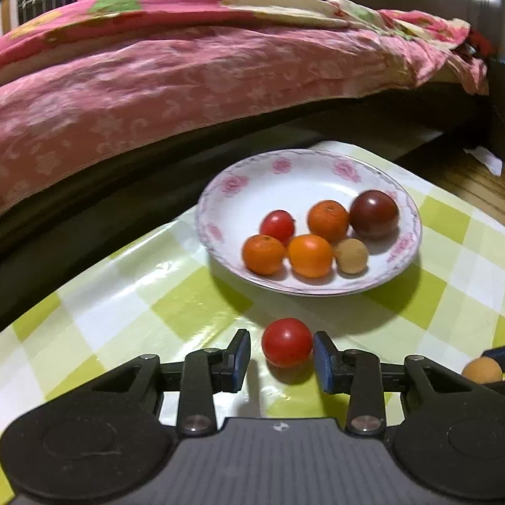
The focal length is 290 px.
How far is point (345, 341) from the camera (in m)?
0.184
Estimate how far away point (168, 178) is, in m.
0.241
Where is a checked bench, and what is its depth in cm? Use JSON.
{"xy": [473, 249], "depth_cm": 23.6}
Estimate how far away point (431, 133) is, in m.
0.643
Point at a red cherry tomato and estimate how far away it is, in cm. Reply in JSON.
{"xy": [287, 342], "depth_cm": 13.8}
